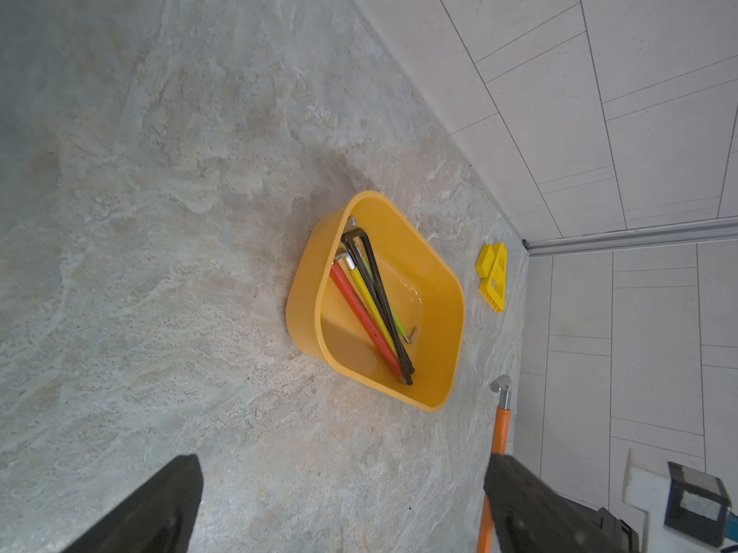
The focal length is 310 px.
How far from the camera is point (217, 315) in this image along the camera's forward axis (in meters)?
0.240

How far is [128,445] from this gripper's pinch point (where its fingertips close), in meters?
0.189

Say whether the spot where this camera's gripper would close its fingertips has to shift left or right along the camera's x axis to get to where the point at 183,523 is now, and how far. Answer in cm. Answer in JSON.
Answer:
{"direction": "left", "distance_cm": 4.2}

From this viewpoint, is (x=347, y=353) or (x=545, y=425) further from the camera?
(x=545, y=425)

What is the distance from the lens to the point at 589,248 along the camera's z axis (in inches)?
32.10

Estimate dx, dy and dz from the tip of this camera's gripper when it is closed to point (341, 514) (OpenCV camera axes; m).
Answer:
(-0.023, 0.191, 0.236)

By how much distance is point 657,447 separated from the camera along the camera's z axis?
0.649m

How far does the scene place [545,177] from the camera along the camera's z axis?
0.653 metres

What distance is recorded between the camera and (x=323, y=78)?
341mm

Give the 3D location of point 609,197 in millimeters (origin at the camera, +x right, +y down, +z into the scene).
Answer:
(483, -149, 677)

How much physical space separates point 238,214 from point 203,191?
3.1 centimetres

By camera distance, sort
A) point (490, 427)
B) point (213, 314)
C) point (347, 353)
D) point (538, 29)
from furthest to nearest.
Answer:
point (490, 427) > point (538, 29) > point (347, 353) > point (213, 314)

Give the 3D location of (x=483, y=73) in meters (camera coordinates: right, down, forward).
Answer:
(0.162, -0.274, 0.475)

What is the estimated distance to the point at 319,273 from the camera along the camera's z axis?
0.251 meters

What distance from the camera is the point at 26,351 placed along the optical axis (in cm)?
15.8

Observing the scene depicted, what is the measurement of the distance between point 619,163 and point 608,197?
10.1cm

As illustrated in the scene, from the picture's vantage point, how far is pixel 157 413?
0.204m

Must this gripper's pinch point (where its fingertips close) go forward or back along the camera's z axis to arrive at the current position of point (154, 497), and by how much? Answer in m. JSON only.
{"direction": "back", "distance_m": 0.026}

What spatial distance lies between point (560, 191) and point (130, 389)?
0.776 m

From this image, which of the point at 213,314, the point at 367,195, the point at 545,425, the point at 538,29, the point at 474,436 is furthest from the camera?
the point at 545,425

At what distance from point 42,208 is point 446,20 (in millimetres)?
466

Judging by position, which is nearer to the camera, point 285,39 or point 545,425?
point 285,39

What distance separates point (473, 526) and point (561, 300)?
1.761 feet

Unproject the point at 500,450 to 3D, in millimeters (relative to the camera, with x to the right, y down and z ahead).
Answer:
(127, 160, 306)

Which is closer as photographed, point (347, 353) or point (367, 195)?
point (367, 195)

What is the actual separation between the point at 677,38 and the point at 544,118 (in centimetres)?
14.9

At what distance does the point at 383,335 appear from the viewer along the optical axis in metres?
0.373
